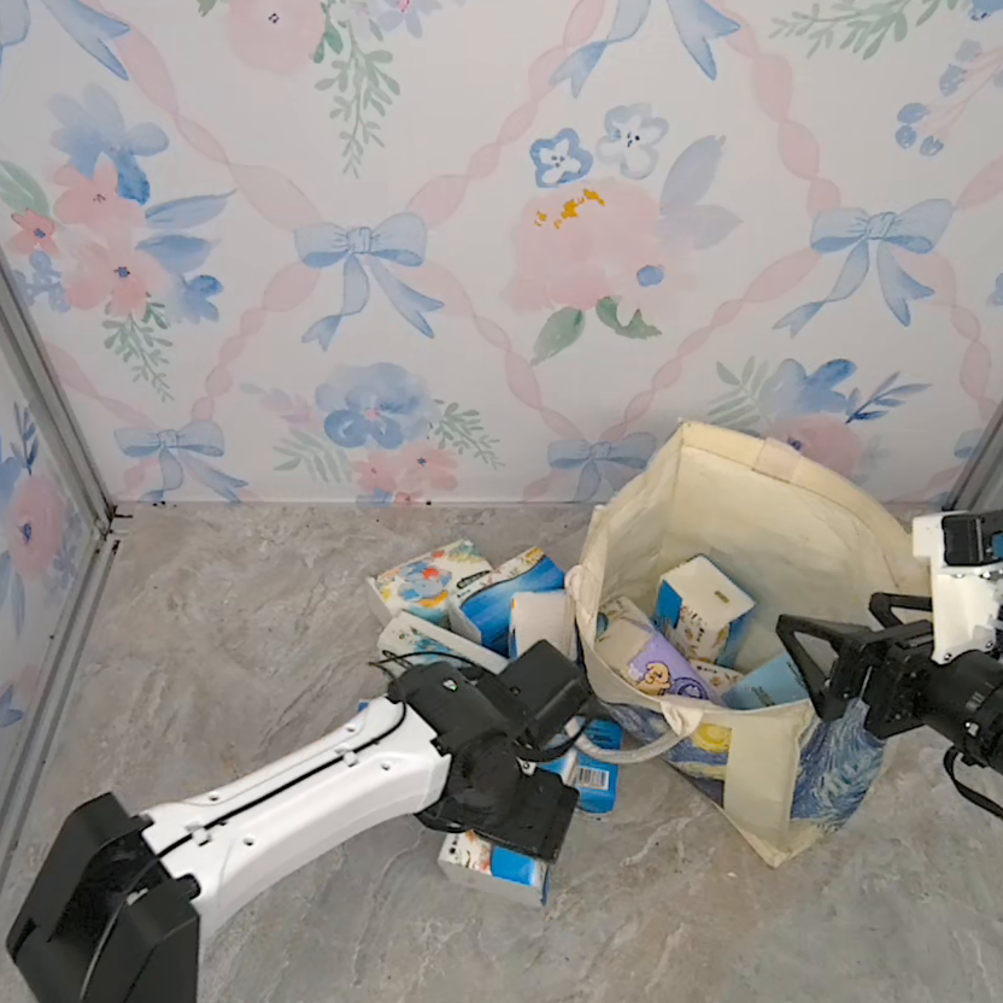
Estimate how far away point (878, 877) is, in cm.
91.4
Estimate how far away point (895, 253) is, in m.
0.992
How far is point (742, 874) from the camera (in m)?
0.915
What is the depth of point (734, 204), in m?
0.952
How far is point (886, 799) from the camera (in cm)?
97.0
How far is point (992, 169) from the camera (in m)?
0.920
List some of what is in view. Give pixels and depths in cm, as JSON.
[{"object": "purple tissue pack", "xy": [666, 669], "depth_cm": 82.2}, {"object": "blue white tissue pack", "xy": [694, 603], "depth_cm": 97.7}]
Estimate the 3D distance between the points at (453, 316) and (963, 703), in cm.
72.1
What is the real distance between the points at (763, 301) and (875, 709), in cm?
63.1
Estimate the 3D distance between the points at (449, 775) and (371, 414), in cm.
69.5
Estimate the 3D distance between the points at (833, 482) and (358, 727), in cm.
55.5
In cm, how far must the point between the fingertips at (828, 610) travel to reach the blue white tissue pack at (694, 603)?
32.4
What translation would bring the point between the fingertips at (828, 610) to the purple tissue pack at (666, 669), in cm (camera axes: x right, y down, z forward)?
-8.3, 5.5, 16.8
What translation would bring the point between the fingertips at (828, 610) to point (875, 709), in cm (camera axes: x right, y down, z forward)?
-0.3, 6.2, -8.5
